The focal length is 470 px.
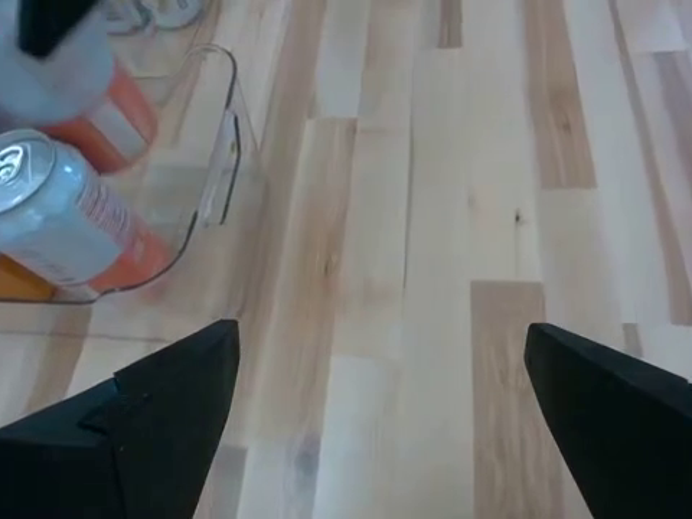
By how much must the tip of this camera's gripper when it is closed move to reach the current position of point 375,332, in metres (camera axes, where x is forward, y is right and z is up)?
(0.196, 0.010, -0.027)

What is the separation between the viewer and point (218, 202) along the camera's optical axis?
0.373m

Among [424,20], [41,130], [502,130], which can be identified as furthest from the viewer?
[424,20]

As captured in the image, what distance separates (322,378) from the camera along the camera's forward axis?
29.5 cm

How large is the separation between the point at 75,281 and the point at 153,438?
0.235 meters

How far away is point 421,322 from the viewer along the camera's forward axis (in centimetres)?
30.5

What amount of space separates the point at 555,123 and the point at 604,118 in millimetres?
38

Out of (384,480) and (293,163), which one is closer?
(384,480)

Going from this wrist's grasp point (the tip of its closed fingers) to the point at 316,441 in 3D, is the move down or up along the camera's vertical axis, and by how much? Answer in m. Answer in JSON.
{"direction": "down", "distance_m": 0.089}

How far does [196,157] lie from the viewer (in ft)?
1.315

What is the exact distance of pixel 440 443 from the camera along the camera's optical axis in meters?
0.269

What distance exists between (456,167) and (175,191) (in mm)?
228

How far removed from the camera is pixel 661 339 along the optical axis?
0.281m

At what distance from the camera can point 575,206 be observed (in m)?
0.332

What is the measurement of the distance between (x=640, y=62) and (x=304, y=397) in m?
0.392

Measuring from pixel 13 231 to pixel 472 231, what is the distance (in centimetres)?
27.4

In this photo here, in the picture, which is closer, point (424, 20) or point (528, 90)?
point (528, 90)

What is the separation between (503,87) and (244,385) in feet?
1.056

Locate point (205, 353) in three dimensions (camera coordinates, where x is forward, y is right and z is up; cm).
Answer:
(8.6, -2.6, -1.8)

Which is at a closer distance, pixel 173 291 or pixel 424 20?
pixel 173 291

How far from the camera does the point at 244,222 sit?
0.360 metres

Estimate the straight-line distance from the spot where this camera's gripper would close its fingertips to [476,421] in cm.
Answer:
19.1

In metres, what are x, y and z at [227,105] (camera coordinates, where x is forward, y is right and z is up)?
(0.431, -0.110, 0.142)

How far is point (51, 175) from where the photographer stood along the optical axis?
0.797ft

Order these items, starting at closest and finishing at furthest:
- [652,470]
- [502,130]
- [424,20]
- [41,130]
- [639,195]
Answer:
1. [652,470]
2. [41,130]
3. [639,195]
4. [502,130]
5. [424,20]

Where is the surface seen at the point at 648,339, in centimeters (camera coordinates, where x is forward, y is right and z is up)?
(28.2, 18.3, -4.9)

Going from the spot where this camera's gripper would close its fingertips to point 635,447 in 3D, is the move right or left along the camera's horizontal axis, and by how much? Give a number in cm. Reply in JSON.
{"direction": "right", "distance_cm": 3.6}
